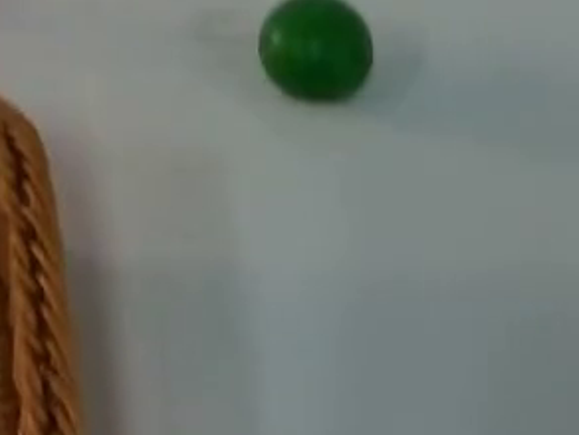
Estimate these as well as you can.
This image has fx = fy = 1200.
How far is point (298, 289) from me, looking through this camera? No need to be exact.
~457 millimeters
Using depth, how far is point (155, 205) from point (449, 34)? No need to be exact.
~141 millimeters
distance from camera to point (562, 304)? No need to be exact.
~442 millimeters
